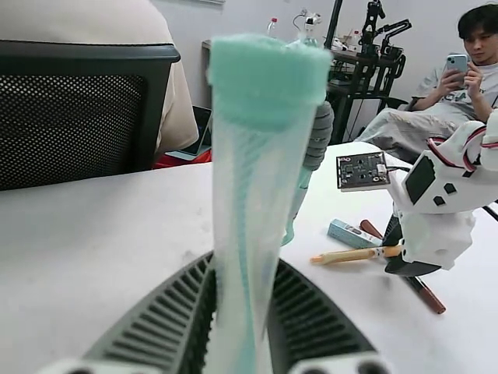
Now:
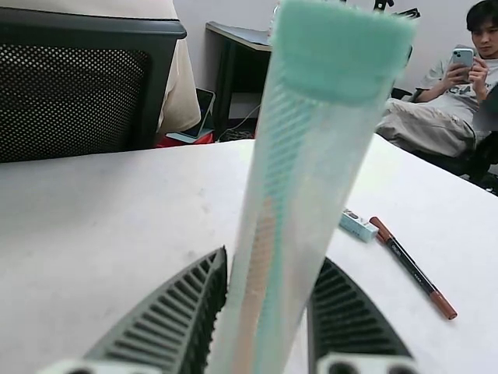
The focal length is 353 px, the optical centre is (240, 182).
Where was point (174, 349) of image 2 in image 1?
on the gripper
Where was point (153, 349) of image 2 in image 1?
on the gripper
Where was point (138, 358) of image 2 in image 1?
on the gripper
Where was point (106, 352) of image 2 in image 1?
on the gripper
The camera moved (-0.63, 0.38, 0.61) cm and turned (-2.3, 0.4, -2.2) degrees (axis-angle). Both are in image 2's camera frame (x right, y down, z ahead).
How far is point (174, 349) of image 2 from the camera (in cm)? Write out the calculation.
Match in image 1: it moves with the camera, so can't triangulate
Estimated depth ≈ 8.8 cm
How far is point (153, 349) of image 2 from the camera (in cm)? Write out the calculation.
Match in image 1: it moves with the camera, so can't triangulate
Estimated depth ≈ 8.7 cm
